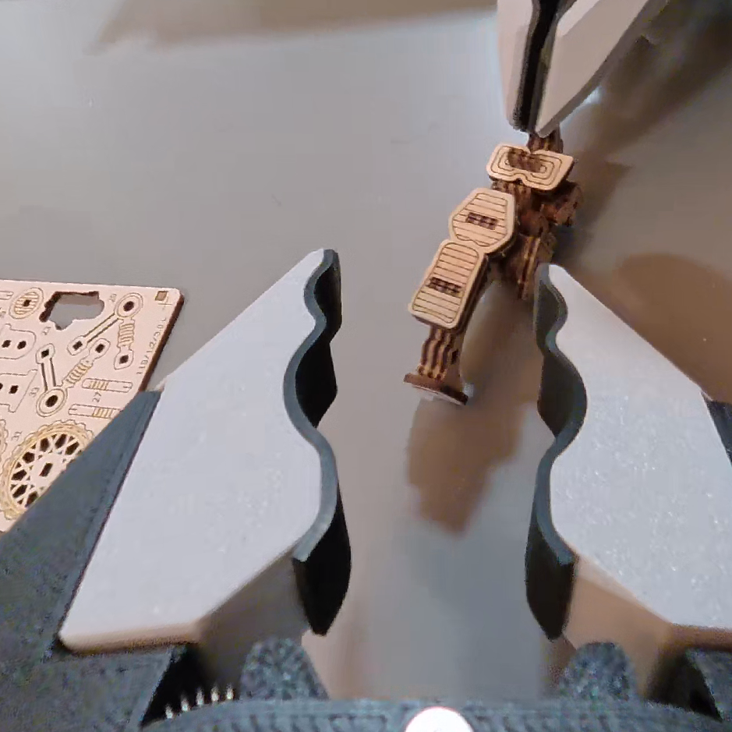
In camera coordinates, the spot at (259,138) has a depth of 10.7 in.
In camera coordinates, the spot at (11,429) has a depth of 9.2 in.
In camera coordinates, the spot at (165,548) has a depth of 3.0 in.
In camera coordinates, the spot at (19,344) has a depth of 10.0 in.
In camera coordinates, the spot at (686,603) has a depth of 2.5 in.
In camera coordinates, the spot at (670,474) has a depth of 3.0 in.
